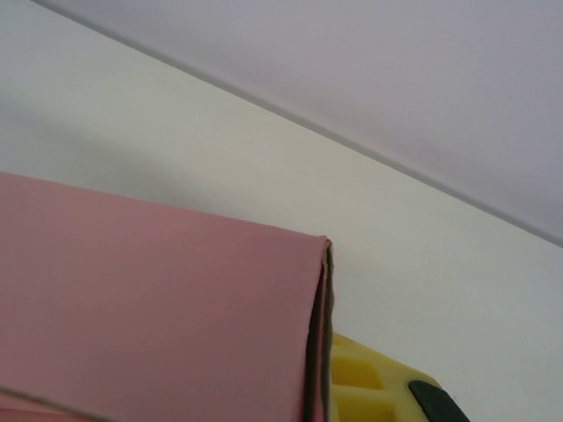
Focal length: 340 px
[INFO] estimated depth of pixel 482,360 (mm): 314
[INFO] nearer the camera, pixel 60,128 or pixel 463,222: pixel 60,128
[INFO] depth reading for pixel 474,400 (mm): 287
